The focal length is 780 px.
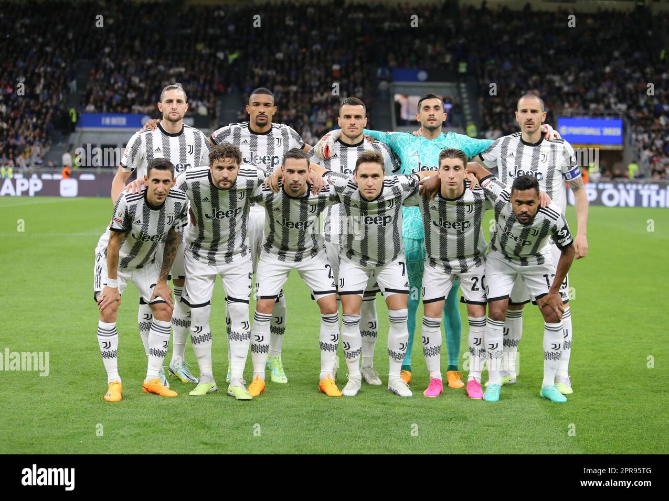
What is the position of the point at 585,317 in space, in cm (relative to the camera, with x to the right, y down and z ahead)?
(301, 80, 940)

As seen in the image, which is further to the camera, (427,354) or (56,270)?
(56,270)

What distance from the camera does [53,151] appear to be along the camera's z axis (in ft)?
107

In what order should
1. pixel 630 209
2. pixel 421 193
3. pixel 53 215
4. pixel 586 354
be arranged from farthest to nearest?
pixel 630 209 → pixel 53 215 → pixel 586 354 → pixel 421 193

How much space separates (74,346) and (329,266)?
9.28ft

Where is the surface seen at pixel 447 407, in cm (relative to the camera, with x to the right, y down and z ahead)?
(81, 113, 560)

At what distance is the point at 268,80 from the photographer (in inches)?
1407

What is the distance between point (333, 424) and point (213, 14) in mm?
35998

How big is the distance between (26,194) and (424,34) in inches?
816

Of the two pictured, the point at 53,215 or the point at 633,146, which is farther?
the point at 633,146

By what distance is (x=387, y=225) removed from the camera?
6.04m

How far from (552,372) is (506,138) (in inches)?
75.9

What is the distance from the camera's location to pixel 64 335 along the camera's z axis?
786cm

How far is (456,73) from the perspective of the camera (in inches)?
1455

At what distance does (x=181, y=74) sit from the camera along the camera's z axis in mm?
36048

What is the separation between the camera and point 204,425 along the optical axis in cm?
509

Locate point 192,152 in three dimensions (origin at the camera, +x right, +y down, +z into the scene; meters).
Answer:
(-1.19, -0.82, 6.58)

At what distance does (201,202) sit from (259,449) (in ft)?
6.90

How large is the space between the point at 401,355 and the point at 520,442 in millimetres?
1406

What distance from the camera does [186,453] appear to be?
453cm

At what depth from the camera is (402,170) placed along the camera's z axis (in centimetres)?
667

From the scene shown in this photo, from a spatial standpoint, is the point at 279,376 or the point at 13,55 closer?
the point at 279,376

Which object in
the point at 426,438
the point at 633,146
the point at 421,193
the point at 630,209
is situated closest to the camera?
the point at 426,438
